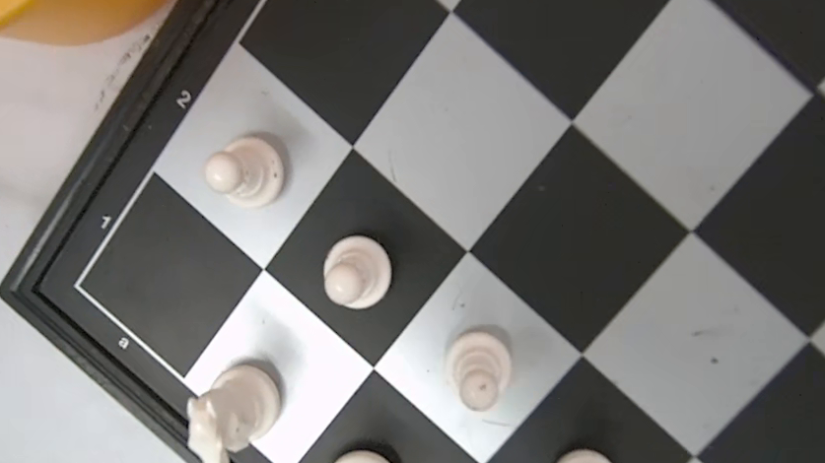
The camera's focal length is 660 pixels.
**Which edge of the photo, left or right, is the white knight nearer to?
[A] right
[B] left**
B

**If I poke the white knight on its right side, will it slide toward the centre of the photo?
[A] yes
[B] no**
B

